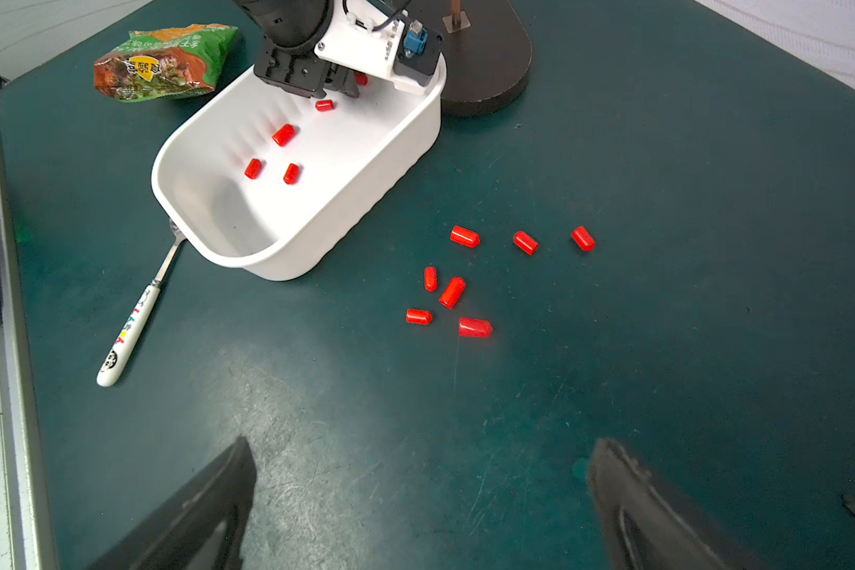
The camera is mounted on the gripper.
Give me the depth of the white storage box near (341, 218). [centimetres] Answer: 29.9 cm
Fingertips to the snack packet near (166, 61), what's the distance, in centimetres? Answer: 44.9 cm
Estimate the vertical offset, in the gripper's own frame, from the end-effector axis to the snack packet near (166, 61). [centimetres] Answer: Up: 10.2 cm
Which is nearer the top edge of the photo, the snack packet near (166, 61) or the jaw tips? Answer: The snack packet near (166, 61)
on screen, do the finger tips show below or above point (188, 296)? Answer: Below
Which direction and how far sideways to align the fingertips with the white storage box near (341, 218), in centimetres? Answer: Left: 6.4 cm
